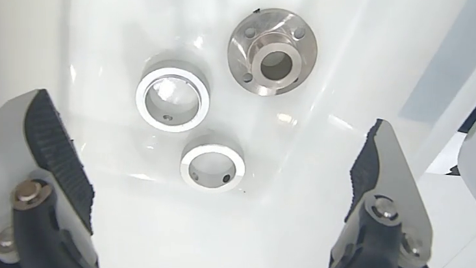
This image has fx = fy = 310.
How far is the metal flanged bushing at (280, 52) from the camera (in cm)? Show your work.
True span ≈ 5.5 cm
Edges: (228, 52), (317, 52)
Apparent span = 317 − 228 = 89 px
Depth = focal length × true span ÷ apparent span = 310 × 5.5 ÷ 89 = 19.2 cm
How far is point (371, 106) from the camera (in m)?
0.22
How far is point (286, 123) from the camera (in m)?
0.23
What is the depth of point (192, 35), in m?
0.20
